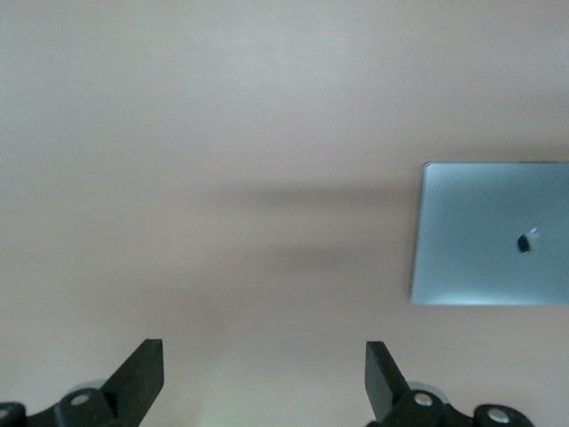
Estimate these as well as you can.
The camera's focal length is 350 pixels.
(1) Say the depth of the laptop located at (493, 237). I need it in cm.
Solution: Around 47.8 centimeters.
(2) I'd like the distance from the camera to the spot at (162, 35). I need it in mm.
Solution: Roughly 420 millimeters from the viewpoint.
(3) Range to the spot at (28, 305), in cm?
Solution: About 53.0 centimeters from the camera.
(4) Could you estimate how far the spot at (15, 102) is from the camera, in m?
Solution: 0.446 meters.
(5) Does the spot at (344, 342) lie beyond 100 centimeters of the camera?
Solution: no
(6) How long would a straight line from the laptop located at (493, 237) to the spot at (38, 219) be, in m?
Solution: roughly 0.646 meters
